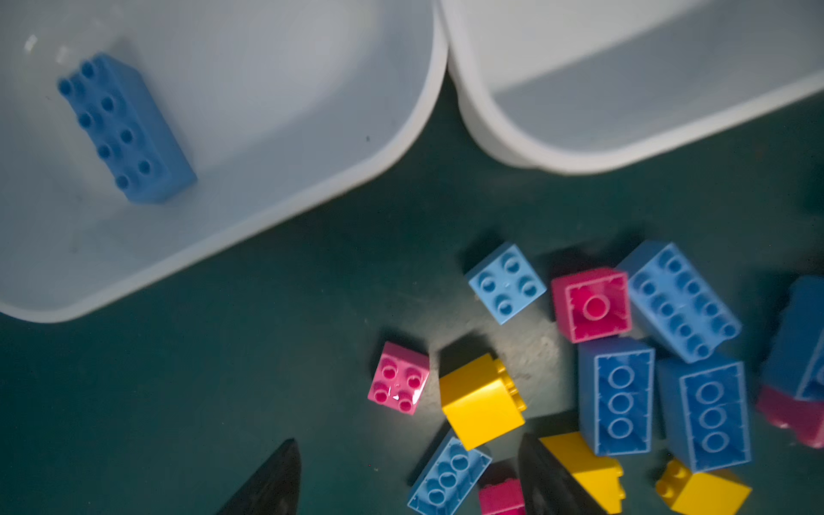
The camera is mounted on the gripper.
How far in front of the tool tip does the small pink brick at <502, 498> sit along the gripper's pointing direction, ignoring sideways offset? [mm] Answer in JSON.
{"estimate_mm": 51}

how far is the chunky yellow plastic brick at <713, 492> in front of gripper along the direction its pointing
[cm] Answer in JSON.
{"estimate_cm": 4.5}

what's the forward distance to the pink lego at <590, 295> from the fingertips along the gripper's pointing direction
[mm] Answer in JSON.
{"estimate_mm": 75}

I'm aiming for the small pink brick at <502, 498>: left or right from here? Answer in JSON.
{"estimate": "right"}

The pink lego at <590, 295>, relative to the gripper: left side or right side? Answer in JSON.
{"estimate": "right"}

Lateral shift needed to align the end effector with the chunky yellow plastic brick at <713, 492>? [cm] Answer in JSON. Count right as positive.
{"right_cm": 19.9}

